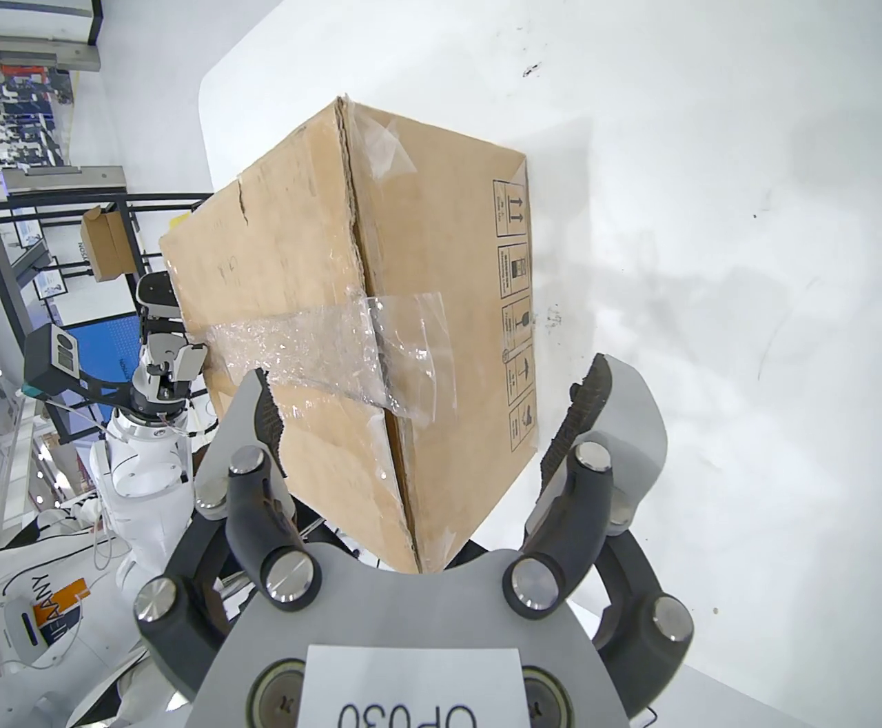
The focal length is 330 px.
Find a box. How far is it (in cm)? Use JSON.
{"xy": [362, 264], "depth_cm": 13.6}
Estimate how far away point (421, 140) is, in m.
0.148
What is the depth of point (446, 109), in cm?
24.5
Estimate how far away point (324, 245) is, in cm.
14.6
